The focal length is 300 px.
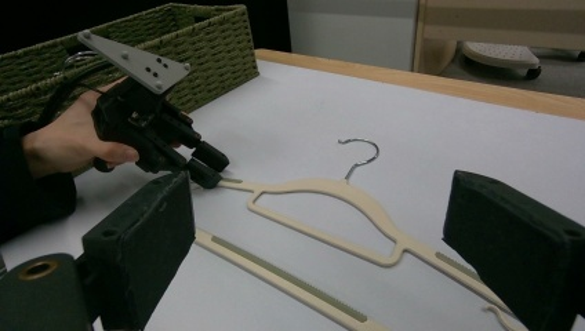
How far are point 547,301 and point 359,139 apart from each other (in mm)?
306

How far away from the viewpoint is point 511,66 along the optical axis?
1.56 meters

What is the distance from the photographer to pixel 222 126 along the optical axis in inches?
17.33

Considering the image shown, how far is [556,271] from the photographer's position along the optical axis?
63 millimetres

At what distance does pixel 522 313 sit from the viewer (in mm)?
73

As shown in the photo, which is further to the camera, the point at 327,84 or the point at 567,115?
the point at 327,84

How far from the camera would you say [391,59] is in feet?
5.00

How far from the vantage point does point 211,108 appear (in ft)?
1.61

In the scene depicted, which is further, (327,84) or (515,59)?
(515,59)

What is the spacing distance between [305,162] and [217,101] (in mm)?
235

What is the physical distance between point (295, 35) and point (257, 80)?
4.552ft

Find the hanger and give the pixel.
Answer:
(324,189)

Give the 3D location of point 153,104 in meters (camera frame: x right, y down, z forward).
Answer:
(-0.136, -0.061, 0.295)

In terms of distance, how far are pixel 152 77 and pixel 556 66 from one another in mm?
2114

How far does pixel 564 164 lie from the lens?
0.933 ft

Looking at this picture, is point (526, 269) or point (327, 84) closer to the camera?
point (526, 269)

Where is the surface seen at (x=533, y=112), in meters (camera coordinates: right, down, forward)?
(0.288, -0.064, 0.353)

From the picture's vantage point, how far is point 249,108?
18.57 inches

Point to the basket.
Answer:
(171, 35)
